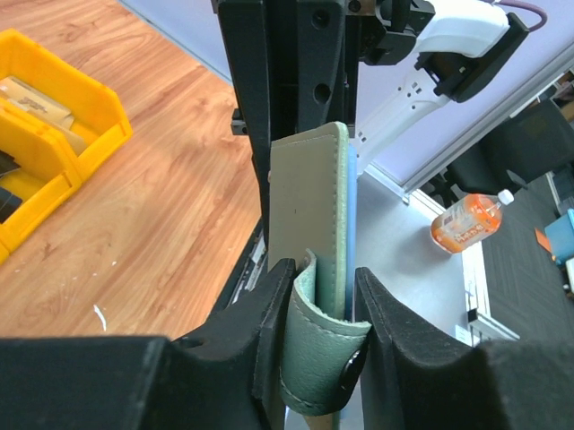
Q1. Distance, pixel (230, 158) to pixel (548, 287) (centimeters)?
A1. Around 353 cm.

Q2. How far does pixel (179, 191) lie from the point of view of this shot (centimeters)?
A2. Somewhere near 62 cm.

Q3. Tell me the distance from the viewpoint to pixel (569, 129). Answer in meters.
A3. Close to 2.28 m.

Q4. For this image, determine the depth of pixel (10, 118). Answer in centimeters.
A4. The depth is 46 cm.

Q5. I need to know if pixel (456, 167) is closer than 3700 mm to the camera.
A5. Yes

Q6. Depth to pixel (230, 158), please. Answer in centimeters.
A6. Roughly 72 cm from the viewpoint.

